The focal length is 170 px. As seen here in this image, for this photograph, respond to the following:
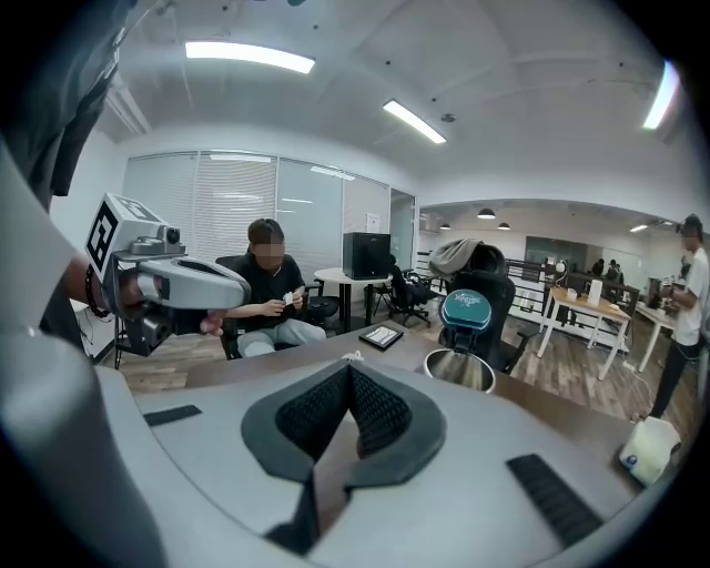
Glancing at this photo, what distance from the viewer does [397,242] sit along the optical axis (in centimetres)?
370.4

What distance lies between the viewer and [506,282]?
639 mm

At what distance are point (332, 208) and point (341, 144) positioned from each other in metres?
1.157

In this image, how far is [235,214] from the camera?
1.872 m

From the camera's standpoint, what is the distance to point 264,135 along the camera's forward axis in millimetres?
1771

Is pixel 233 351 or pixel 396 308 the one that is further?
pixel 396 308

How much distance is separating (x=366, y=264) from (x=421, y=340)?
119.9 cm

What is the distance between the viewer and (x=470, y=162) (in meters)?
2.549

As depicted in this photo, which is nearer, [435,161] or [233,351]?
[233,351]

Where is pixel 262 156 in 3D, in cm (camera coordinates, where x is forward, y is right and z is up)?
(186.1, -125.0, 171.4)

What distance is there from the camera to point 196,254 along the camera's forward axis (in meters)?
1.688

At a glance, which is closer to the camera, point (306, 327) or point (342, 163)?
point (306, 327)

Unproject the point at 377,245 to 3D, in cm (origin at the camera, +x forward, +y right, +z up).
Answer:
(171.1, 26.8, 35.4)

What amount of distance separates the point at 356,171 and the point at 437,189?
1.980m

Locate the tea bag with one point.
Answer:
[351, 358]

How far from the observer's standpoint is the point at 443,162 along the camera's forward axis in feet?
9.899

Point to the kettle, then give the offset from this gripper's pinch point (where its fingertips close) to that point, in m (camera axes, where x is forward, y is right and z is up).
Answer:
(459, 368), offset (0.086, 0.156, -0.071)

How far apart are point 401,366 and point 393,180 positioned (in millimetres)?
3684

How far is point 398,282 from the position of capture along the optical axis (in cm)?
203.3
